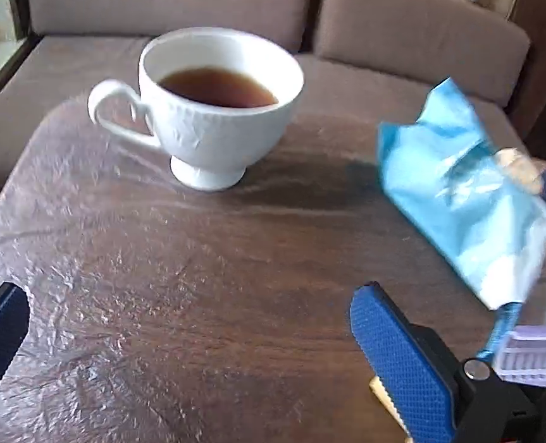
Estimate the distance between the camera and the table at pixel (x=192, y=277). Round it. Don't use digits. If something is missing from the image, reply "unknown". eighteen centimetres
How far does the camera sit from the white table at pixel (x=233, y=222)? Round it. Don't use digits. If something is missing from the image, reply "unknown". unknown
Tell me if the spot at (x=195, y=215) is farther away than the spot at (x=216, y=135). yes
